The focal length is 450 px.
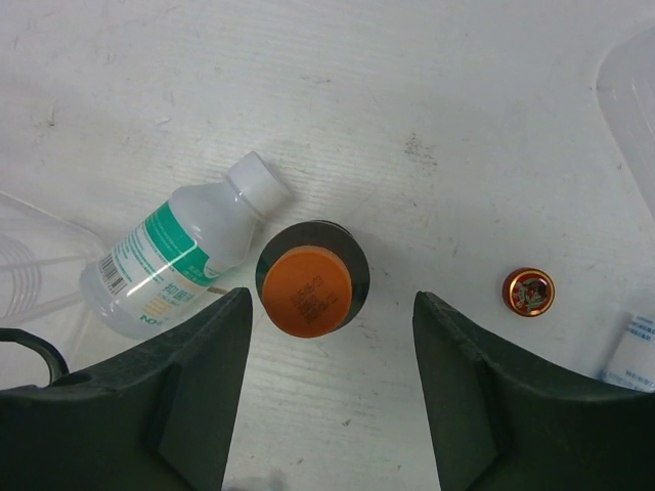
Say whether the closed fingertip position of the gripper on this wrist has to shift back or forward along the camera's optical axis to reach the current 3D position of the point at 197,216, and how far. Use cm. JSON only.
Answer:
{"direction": "forward", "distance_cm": 4.5}

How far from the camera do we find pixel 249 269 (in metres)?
0.238

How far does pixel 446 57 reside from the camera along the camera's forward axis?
0.229 metres

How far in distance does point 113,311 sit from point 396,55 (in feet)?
0.608

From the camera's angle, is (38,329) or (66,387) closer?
(66,387)

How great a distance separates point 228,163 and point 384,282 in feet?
0.340

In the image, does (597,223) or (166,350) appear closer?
(166,350)

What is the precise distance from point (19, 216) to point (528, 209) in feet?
0.891

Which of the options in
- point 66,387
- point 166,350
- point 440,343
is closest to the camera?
point 66,387

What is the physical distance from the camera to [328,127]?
9.16 inches

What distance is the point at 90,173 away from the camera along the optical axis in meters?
0.237

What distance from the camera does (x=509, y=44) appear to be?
0.746 feet

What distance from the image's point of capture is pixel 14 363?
24.5 cm

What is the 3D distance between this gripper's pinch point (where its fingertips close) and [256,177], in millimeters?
77

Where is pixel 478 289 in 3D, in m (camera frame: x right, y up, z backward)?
(0.081, -0.024, -0.236)

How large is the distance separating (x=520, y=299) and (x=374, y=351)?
0.082m

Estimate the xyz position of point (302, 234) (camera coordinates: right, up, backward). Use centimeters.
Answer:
(-0.9, 0.4, -16.8)

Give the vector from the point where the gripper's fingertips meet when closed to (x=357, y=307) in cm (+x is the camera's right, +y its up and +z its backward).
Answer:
(1.1, -0.6, -2.2)

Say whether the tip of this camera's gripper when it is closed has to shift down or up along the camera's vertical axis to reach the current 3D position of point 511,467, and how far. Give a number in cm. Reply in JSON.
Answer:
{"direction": "down", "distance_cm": 1.7}

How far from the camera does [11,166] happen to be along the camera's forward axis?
0.238 m

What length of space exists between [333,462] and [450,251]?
133 millimetres

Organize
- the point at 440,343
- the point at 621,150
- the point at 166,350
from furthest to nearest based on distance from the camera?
the point at 621,150, the point at 440,343, the point at 166,350

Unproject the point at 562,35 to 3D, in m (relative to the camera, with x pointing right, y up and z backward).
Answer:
(0.123, 0.110, -0.226)

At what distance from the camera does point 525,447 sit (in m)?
0.063

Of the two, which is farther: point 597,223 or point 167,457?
point 597,223

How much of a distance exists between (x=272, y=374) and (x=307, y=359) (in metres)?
0.021

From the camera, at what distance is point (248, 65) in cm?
23.2
